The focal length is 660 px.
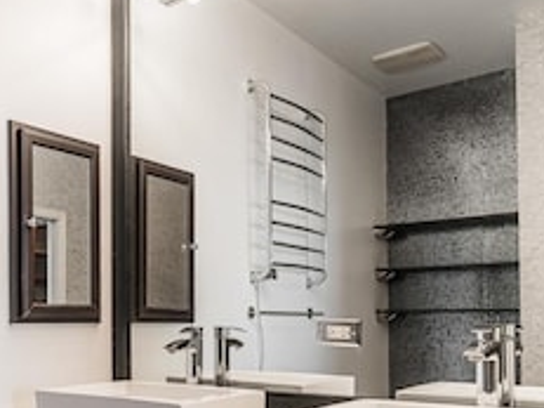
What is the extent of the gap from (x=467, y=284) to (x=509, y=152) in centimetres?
32

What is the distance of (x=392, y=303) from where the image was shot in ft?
5.97

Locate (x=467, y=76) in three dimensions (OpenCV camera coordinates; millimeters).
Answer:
(446, -285, 1798)

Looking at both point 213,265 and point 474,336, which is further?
point 213,265

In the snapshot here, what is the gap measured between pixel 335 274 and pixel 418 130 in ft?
1.39

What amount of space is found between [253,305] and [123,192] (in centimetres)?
60

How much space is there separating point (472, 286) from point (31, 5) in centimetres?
151

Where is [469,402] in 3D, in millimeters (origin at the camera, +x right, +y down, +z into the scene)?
(453, 472, 1618)

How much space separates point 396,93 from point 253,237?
22.3 inches

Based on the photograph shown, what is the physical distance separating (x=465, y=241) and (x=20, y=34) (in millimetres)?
1390

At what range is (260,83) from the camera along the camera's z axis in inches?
85.0

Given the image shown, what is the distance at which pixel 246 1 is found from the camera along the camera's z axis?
7.24 feet

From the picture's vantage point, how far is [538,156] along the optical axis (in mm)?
1687

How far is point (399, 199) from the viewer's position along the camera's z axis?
6.08 ft

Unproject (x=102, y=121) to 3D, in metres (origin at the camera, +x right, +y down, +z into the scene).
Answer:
(-0.58, -0.27, 2.27)

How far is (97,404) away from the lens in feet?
5.12

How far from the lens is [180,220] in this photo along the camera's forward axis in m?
2.21

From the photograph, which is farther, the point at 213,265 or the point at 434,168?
the point at 213,265

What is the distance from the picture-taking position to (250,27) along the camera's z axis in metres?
2.20

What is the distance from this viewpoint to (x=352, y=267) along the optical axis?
189cm
